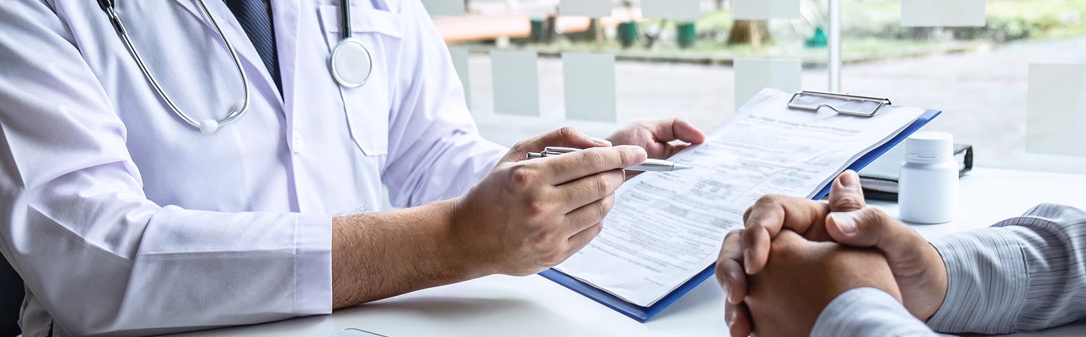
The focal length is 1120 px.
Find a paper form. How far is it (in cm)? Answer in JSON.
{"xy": [721, 191], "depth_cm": 86.9}
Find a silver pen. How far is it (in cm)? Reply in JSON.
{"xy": [638, 168], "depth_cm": 80.6}
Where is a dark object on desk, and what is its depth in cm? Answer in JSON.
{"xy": [891, 167], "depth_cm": 104.1}
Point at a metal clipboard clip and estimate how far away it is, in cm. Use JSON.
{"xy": [839, 102], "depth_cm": 93.9}
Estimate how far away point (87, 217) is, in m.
0.769
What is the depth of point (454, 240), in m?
0.808
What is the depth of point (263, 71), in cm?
95.0
